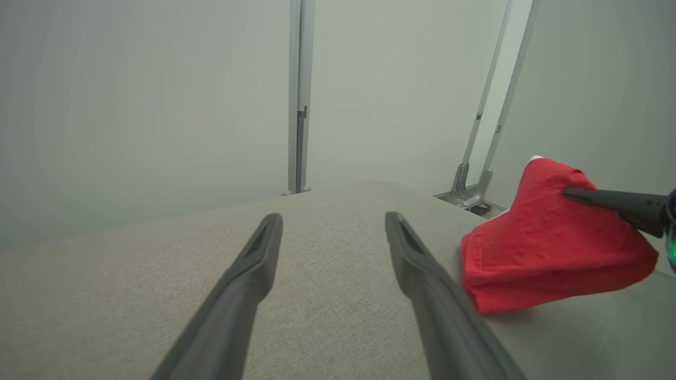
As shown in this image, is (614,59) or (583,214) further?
(614,59)

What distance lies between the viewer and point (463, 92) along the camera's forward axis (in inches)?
43.55

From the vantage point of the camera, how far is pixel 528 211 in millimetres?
282

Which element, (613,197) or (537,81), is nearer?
(613,197)

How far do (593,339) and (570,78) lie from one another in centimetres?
104.9

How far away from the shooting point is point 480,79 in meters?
1.14

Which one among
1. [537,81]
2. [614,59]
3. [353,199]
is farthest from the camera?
[537,81]

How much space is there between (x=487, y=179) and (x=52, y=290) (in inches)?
56.48

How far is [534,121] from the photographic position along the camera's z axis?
3.387ft

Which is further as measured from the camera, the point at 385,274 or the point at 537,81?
the point at 537,81

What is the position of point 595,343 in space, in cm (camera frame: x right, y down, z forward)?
(28.2, 15.5, 26.2)

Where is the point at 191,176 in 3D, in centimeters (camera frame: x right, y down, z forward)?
(-35.7, -6.3, 64.5)

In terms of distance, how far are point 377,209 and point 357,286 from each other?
0.675 ft

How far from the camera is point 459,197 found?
1.35 m

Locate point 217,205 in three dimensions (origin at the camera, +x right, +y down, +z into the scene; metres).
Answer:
(-0.322, 0.012, 0.707)

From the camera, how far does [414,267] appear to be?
0.08m

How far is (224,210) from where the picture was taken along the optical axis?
42.2 cm

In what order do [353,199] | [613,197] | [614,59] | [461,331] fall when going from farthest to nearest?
1. [614,59]
2. [353,199]
3. [613,197]
4. [461,331]

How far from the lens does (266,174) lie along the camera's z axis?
30.12 inches

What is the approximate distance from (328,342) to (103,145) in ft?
1.99

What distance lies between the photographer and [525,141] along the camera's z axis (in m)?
1.07

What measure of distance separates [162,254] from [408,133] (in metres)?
0.94

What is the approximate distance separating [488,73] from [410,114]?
496mm
